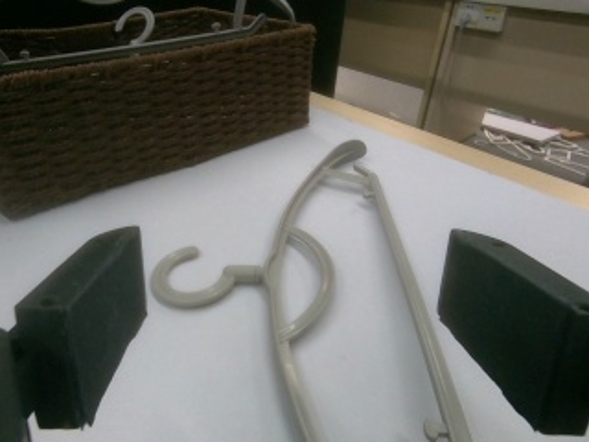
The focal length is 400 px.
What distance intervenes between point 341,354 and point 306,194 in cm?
17.9

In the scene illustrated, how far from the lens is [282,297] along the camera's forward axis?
28.7 centimetres

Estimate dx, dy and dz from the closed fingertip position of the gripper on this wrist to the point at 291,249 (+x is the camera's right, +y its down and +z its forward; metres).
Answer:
(-0.001, 0.017, 0.218)

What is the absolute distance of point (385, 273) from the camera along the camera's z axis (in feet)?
1.03

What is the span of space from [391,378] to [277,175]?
0.817 ft

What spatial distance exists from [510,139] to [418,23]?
36.34 inches

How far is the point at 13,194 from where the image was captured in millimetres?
326

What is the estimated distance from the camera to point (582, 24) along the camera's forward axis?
4.474 feet

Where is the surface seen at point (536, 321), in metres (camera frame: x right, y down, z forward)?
(0.043, 0.018, 0.075)

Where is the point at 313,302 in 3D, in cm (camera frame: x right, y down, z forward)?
(1.2, 5.6, 27.6)

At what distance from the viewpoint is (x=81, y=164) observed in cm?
35.6

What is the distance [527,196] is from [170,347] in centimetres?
36.9

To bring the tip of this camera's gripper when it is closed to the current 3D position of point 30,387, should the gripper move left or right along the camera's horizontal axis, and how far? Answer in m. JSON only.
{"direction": "left", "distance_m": 0.041}

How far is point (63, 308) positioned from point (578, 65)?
1.75 metres

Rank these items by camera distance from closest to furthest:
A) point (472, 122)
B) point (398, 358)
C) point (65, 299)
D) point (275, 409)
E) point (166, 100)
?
point (65, 299), point (275, 409), point (398, 358), point (166, 100), point (472, 122)

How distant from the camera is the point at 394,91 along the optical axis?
1952mm

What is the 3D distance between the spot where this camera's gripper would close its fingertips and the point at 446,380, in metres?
0.15

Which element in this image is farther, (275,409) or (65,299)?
(275,409)

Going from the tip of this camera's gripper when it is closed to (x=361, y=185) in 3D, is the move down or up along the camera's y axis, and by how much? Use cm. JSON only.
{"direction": "up", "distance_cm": 4.3}

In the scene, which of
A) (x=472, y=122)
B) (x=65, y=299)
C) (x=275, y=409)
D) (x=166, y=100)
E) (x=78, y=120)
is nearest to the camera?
(x=65, y=299)

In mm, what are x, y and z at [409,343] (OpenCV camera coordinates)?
(72, 78, 263)

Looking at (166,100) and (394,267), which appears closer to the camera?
(394,267)

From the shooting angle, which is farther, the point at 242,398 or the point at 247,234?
the point at 247,234

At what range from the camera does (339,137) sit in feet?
1.71

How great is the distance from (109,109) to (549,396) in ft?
1.23

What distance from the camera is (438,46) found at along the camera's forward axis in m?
1.70

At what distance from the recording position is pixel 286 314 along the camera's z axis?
0.28 m
